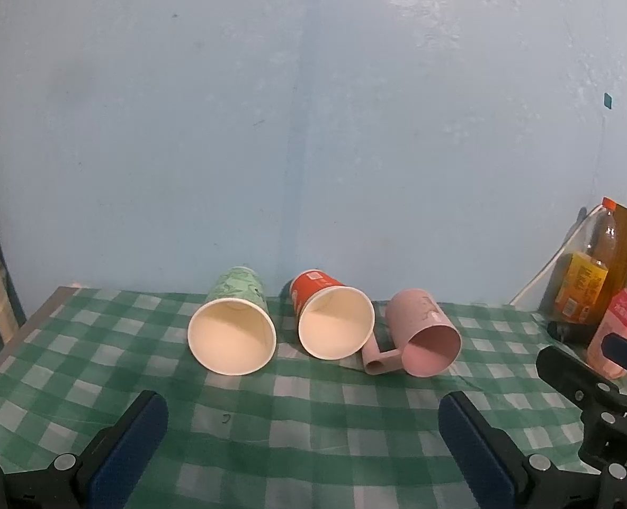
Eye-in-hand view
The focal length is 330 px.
* **the pink mug near 423,346–the green-and-white checked cloth near 304,470 distance:** 0.223 meters.
* **the green paper cup near 233,327–the red paper cup near 333,319 distance:** 0.116 meters.
* **pixel 309,210–pixel 82,72 distance:** 0.376 meters.
* **pixel 394,194–pixel 510,65 distance:** 0.287 meters.
* **pixel 127,219–pixel 500,356 distance:** 0.552 meters.
